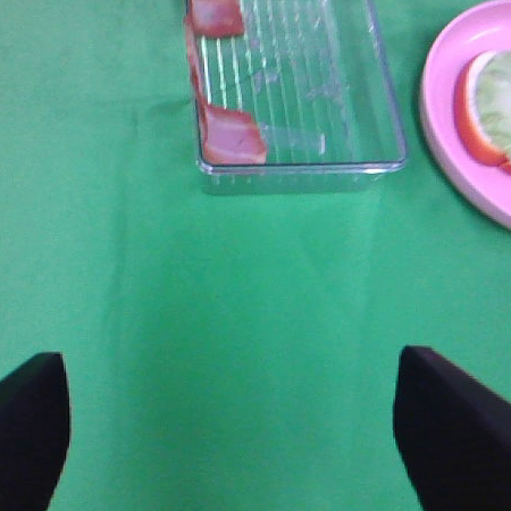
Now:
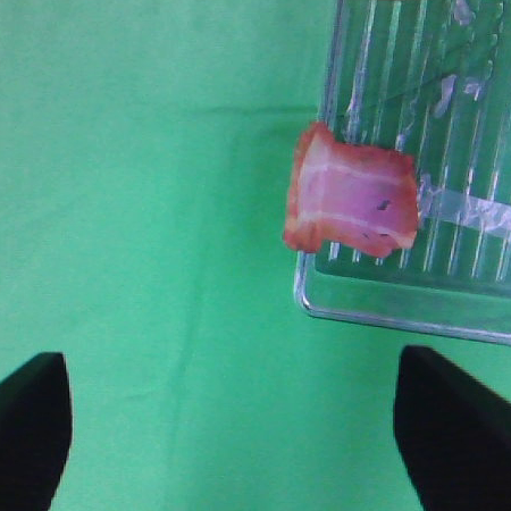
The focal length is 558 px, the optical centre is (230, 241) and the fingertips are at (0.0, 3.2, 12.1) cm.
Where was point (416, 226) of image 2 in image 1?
[264, 148]
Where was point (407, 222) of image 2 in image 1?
[258, 146]
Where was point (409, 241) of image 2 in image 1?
[263, 157]
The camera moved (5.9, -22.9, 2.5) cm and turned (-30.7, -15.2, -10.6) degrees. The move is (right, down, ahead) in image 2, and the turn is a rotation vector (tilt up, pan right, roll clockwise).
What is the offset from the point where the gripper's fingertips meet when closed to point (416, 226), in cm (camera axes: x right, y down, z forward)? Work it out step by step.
Match in image 1: (264, 148)
Lens distortion: small
Corrected for the turn = (264, 148) rotated by (30.7, 15.2, 10.6) degrees = (515, -222)
Shift in y = -222 − 226 = -448 px
Pixels from centre = -222 − 241 = -463 px
Depth = (focal length × move down − pixels from centre × move ahead) ÷ shift = (558 × (-22.9) − (-463) × 2.5) ÷ (-448) = (-12778.2 − (-1157.5)) ÷ (-448) = -11620.7 ÷ (-448) = 25.9 cm
Right of the camera = (x − centre x) × depth ÷ focal length = (416 − 230) × 25.9 ÷ 558 = 8.6 cm
Down from the camera = (y − centre y) × depth ÷ focal length = (226 − 241) × 25.9 ÷ 558 = -0.7 cm
Offset = (right, down, depth) − fingertips = (8.6, -0.7, 25.9) − (0.0, 3.2, 12.1) = (8.6, -3.9, 13.8) cm
Would the fingertips close on that exact spot? no
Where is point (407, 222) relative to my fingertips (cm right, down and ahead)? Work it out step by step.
Match in image 1: (258, 146)
Lens distortion: small
Corrected for the turn = (258, 146) rotated by (30.7, 15.2, 10.6) degrees = (507, -226)
Shift in y = -226 − 222 = -448 px
Pixels from centre = -226 − 241 = -467 px
Depth = (focal length × move down − pixels from centre × move ahead) ÷ shift = (558 × (-22.9) − (-467) × 2.5) ÷ (-448) = (-12778.2 − (-1167.5)) ÷ (-448) = -11610.7 ÷ (-448) = 25.9 cm
Right of the camera = (x − centre x) × depth ÷ focal length = (407 − 230) × 25.9 ÷ 558 = 8.2 cm
Down from the camera = (y − centre y) × depth ÷ focal length = (222 − 241) × 25.9 ÷ 558 = -0.9 cm
Offset = (right, down, depth) − fingertips = (8.2, -0.9, 25.9) − (0.0, 3.2, 12.1) = (8.2, -4.1, 13.8) cm
Would the fingertips close on that exact spot? no
